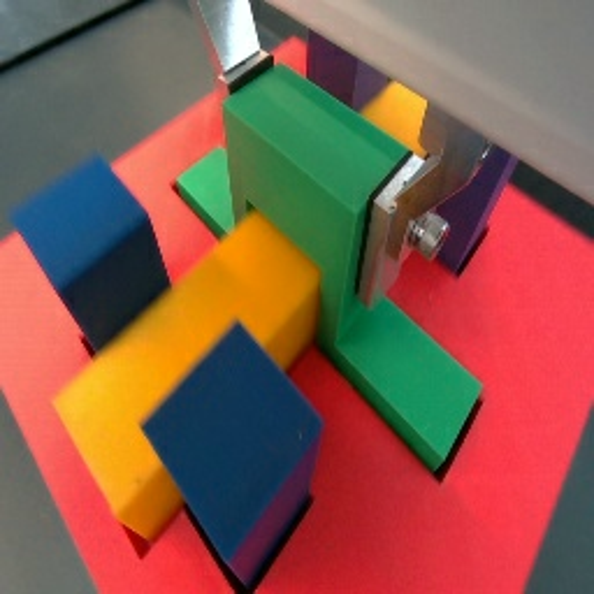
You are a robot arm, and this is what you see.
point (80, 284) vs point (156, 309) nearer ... point (80, 284)
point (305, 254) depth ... 5.2 in
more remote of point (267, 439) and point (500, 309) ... point (500, 309)
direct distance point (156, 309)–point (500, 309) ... 5.7 in
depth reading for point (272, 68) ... 5.5 in
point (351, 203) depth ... 4.1 in
